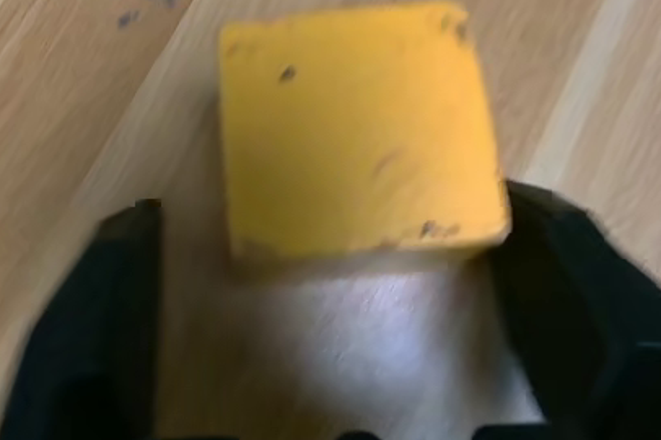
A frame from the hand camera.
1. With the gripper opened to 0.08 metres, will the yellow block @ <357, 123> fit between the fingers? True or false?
true
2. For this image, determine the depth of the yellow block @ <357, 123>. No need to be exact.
10 centimetres from the camera.
